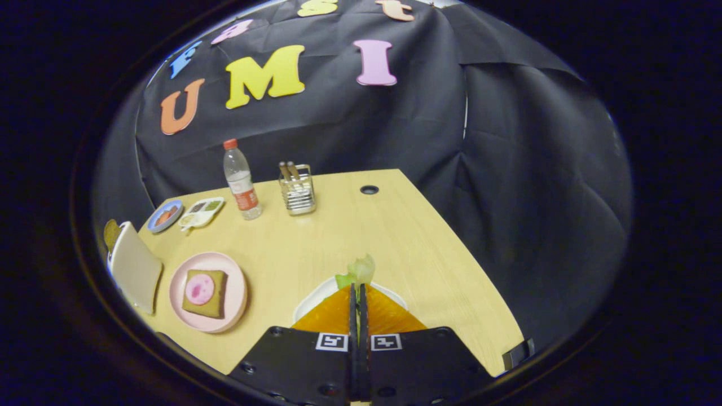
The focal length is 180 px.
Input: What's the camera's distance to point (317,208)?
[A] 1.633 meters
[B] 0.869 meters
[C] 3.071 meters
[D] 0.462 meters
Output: D
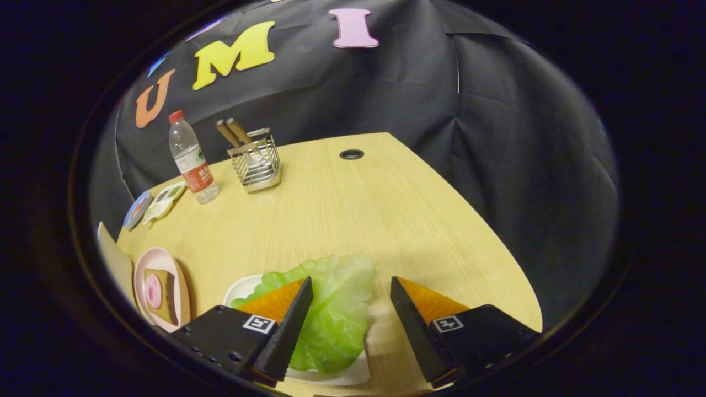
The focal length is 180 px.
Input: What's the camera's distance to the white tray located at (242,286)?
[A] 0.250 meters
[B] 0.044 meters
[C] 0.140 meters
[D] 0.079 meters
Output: C
